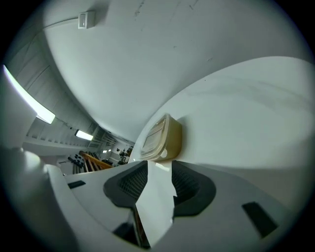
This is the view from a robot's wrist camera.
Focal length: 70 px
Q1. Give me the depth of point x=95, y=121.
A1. 222.6 centimeters.

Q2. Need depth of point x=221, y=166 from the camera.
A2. 7.8 centimeters.

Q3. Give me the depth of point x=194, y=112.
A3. 18.8 centimeters.

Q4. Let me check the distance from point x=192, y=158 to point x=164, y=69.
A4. 34.5 centimeters.

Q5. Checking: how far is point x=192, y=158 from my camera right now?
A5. 12.9 centimeters.

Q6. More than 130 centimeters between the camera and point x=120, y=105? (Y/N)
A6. N.

